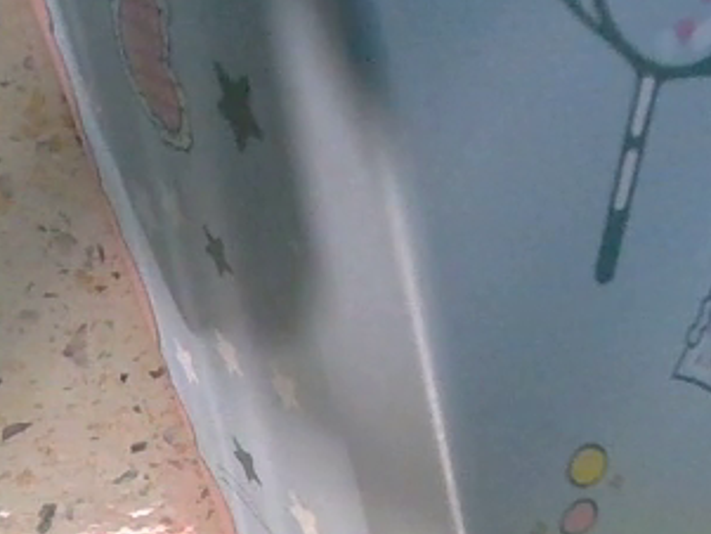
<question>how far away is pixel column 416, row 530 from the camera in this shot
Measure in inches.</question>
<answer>Roughly 2.7 in.</answer>
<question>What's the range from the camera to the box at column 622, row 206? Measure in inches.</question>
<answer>Roughly 2.4 in.</answer>
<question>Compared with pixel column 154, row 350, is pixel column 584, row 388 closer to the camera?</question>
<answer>Yes.</answer>
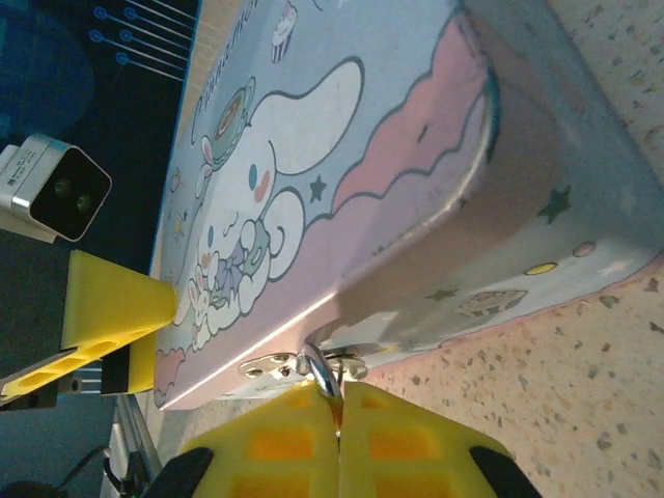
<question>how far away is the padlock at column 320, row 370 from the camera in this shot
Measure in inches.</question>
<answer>Roughly 3.4 in.</answer>
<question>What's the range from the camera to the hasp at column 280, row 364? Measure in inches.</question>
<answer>Roughly 4.3 in.</answer>
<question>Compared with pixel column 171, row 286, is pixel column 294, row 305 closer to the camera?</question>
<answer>Yes.</answer>
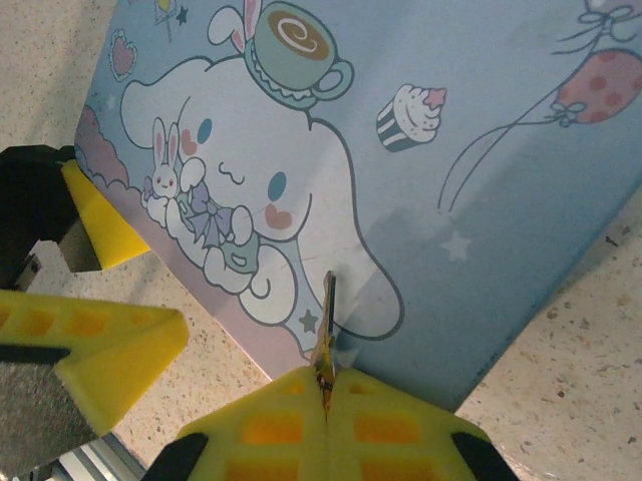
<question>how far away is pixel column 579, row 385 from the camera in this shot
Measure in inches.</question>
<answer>Roughly 5.2 in.</answer>
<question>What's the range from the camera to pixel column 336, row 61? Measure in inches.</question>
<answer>Roughly 3.8 in.</answer>
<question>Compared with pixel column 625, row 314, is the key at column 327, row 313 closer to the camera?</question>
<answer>Yes.</answer>
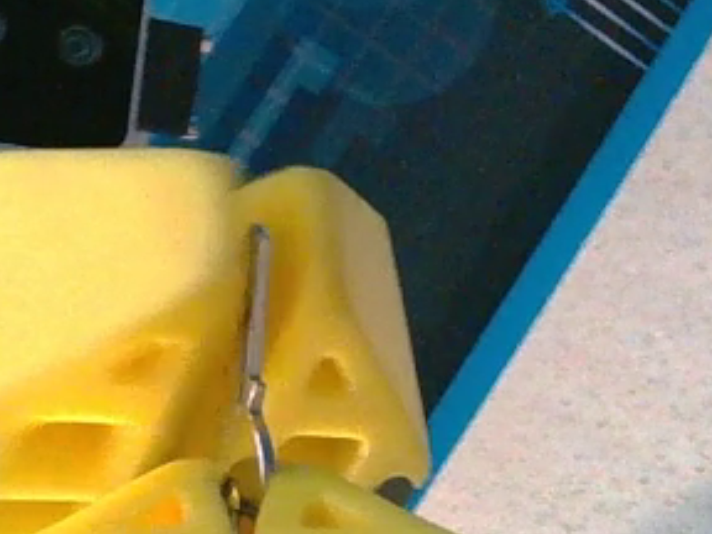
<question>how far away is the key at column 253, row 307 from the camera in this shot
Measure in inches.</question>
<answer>Roughly 3.6 in.</answer>
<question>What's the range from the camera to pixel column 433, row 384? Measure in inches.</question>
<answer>Roughly 31.7 in.</answer>
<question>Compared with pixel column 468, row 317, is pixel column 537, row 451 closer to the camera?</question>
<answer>Yes.</answer>
